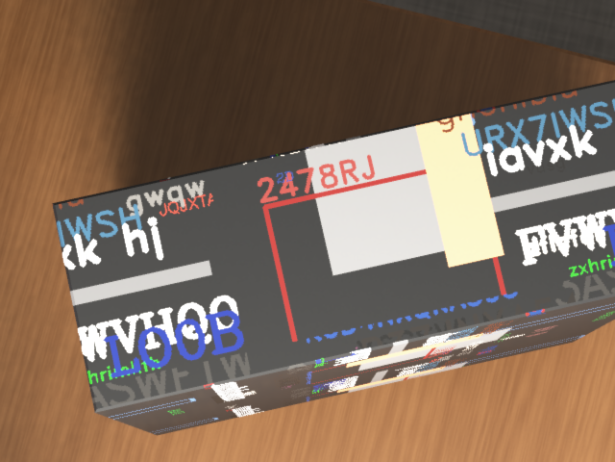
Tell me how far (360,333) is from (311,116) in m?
0.23

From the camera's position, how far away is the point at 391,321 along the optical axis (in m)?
0.48

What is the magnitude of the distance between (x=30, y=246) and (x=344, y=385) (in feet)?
0.49

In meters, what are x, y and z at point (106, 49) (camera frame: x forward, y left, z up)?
(0.709, 0.081, 0.073)

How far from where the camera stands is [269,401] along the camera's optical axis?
0.63 metres

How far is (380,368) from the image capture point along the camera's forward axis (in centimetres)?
57.3

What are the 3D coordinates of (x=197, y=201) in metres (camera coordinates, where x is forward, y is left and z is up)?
(0.488, 0.030, 0.008)

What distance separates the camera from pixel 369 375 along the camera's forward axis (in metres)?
0.60

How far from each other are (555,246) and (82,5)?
292 mm

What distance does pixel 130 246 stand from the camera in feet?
1.59

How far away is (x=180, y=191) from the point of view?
1.602 feet

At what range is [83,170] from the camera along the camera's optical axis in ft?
2.30

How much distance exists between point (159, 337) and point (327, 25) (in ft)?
0.85

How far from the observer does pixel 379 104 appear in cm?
70.6

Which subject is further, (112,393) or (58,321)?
(58,321)

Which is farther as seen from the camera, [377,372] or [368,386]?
[368,386]

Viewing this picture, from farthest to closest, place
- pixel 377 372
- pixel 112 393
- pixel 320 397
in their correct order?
pixel 320 397 → pixel 377 372 → pixel 112 393

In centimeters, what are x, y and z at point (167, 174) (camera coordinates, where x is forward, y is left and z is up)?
(70.1, 5.6, 2.2)

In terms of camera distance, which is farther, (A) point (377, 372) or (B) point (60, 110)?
(B) point (60, 110)

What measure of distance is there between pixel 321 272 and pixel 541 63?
253 millimetres

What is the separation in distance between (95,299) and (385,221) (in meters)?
0.08

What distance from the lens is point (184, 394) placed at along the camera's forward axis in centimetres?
48.6

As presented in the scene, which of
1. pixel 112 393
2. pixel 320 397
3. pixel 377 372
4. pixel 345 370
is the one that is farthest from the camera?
pixel 320 397
